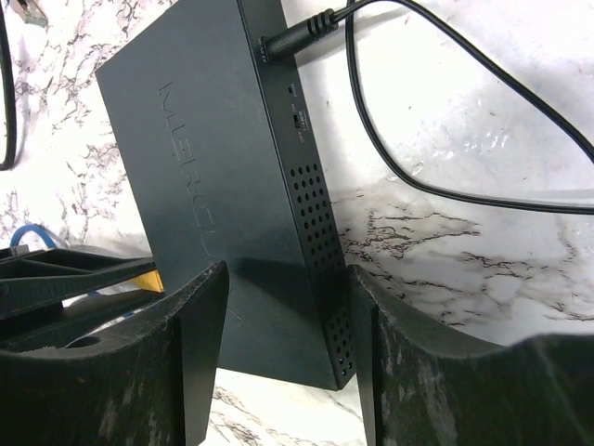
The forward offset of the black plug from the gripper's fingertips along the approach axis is 4.0 centimetres.
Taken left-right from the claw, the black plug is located 0.9 centimetres right.
